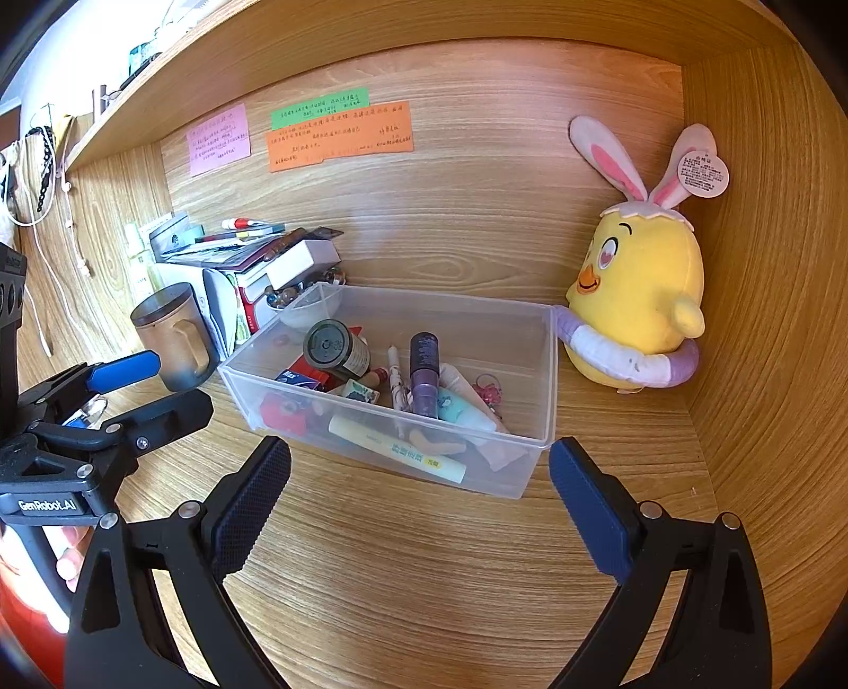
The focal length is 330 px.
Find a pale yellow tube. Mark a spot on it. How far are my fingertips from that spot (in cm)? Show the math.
Where the fingertips would meet: pixel (420, 442), depth ≈ 12.9 cm
Pale yellow tube: pixel (363, 436), depth ≈ 22.1 cm
Forward = object depth - fingertip depth = 22.1 - 12.9 = 9.2 cm
Right of the fingertips ≈ -3.9 cm
Down from the fingertips ≈ 2.2 cm
Straight-line distance = √(forward² + right² + down²) = √(9.2² + (-3.9)² + 2.2²) = 10.2 cm
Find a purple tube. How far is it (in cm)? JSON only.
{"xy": [422, 345], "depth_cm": 29.0}
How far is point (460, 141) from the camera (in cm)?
30.5
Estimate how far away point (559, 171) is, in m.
0.294
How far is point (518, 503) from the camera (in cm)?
20.8
